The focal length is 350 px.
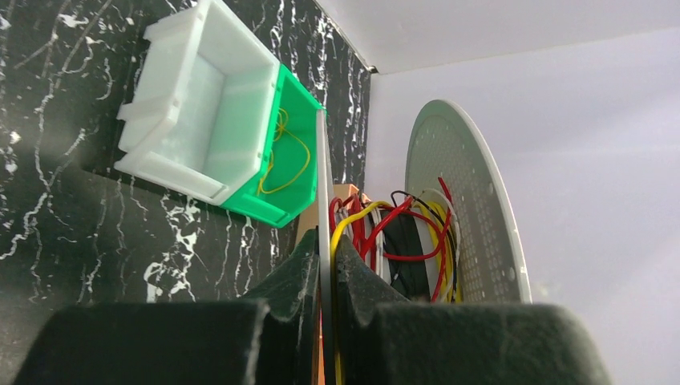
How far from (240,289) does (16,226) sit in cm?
25.9

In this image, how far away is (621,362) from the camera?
1.996 ft

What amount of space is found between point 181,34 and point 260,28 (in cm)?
22.0

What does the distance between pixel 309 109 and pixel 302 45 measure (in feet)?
0.589

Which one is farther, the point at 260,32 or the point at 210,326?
the point at 260,32

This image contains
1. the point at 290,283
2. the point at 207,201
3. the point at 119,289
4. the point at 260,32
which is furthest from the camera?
the point at 260,32

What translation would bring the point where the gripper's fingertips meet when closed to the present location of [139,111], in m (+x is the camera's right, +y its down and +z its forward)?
(-0.169, -0.092, 0.154)

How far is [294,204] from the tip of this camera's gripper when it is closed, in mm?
338

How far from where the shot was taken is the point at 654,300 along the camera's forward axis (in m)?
0.606

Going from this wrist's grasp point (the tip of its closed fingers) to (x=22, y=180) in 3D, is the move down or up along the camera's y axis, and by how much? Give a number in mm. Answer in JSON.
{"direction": "up", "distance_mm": 29}

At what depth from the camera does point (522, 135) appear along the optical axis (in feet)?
2.491

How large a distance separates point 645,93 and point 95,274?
940mm

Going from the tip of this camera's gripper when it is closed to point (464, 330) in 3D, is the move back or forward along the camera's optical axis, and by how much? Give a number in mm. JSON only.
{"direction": "back", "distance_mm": 118}

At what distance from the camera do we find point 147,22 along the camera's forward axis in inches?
13.72

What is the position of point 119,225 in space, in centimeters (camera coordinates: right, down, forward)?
(-20.1, 2.8, 32.2)

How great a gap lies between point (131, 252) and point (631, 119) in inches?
34.55

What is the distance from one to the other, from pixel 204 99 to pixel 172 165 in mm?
125

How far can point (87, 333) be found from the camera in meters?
0.031

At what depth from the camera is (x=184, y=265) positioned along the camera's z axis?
0.384m

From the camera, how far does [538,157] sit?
2.416 ft

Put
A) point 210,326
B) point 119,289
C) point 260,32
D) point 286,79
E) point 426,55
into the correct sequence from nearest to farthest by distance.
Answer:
1. point 210,326
2. point 119,289
3. point 286,79
4. point 260,32
5. point 426,55

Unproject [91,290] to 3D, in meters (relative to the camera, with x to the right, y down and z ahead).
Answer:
(-0.211, 0.083, 0.299)

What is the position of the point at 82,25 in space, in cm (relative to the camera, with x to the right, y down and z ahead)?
(-21.7, -14.7, 29.6)

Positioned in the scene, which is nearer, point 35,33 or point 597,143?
point 35,33

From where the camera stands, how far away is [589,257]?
660mm

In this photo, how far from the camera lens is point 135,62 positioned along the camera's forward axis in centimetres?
33.6

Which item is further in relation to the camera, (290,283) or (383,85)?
(383,85)
